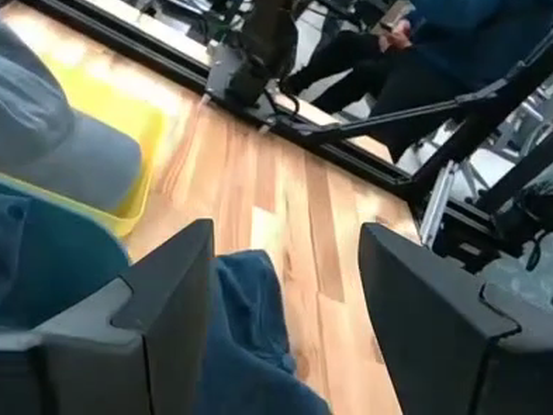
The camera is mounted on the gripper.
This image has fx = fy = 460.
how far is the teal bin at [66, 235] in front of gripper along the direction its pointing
16.1 cm.
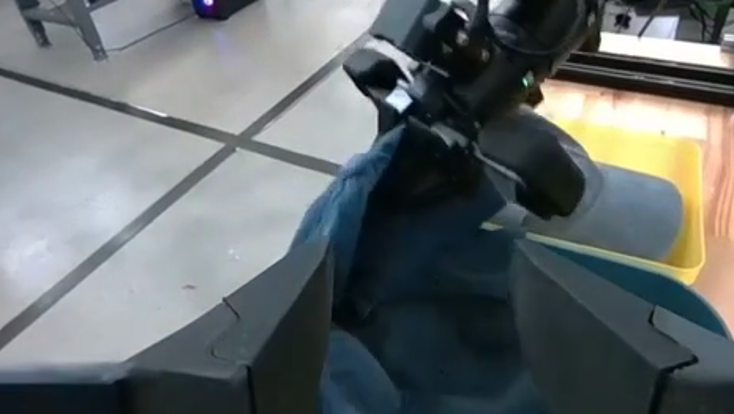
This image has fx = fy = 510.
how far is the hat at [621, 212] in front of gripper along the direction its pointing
33.1 cm.
